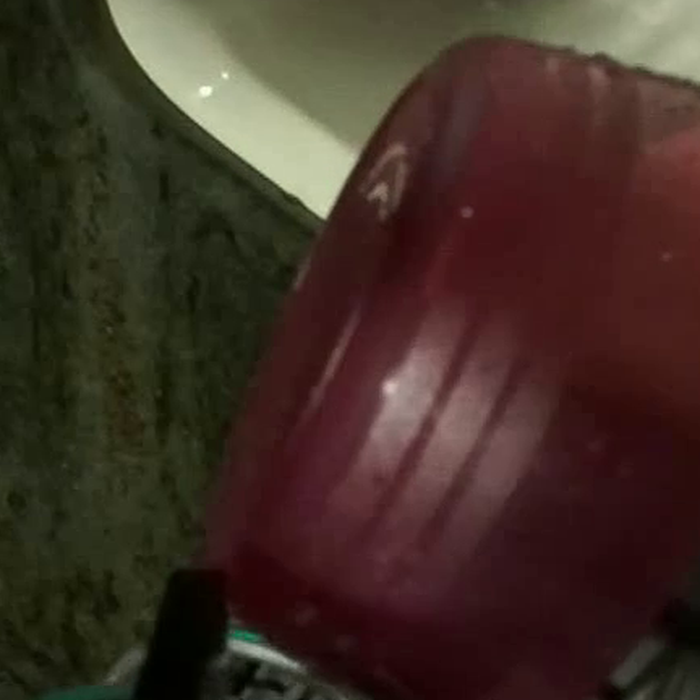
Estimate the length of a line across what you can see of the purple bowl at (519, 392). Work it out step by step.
True size ≈ 9.2 cm
Opposite edges: (371, 699), (653, 75)
Size in pixels = √((653 - 371)² + (699 - 75)²) = 685 px
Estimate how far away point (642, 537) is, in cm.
14.3
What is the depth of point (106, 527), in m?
0.405
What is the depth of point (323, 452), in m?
0.152
